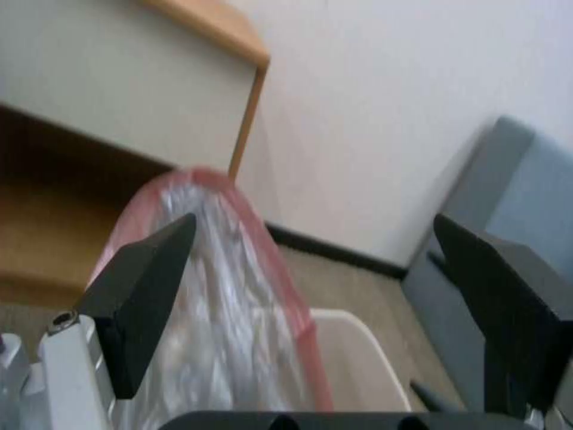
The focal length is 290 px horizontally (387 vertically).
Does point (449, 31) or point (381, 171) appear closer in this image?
point (449, 31)

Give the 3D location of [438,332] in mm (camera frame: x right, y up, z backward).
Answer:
(516, -298, -999)

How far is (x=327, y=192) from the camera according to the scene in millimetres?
945

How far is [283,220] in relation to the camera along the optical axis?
951mm

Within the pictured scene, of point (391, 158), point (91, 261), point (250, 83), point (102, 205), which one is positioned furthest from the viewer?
point (391, 158)

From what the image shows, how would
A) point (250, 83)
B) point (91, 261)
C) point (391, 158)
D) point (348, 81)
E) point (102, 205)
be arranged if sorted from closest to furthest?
point (250, 83), point (91, 261), point (102, 205), point (348, 81), point (391, 158)

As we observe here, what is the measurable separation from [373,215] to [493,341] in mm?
982

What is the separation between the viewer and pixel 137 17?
0.34 meters

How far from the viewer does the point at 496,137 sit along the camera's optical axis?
95.8cm

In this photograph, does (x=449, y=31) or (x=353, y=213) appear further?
(x=353, y=213)

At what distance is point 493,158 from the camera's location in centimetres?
95.6

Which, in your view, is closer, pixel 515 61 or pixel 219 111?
pixel 219 111

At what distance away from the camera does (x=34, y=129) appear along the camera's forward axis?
25.05 inches

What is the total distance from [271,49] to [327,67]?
0.510 ft

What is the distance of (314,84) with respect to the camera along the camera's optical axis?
2.569ft

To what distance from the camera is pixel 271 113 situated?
790mm

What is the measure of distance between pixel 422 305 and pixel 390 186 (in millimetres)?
365

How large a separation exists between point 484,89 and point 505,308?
106.3cm

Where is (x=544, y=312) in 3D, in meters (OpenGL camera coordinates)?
(0.061, -0.017, -0.069)

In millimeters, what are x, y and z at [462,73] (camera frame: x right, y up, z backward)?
(528, 325, -880)

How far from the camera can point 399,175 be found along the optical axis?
3.244ft

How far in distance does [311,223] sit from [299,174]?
15.4 cm

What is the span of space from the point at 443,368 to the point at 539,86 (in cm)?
77.2
